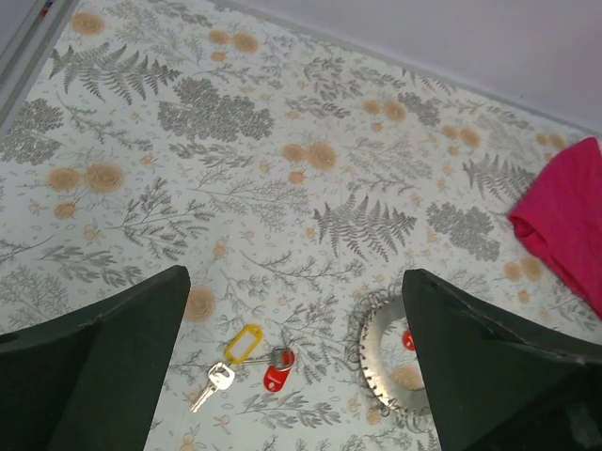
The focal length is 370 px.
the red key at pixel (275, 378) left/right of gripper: left
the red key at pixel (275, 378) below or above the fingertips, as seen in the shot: below
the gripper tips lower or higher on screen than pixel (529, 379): higher
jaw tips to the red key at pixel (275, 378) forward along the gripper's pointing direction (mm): 47
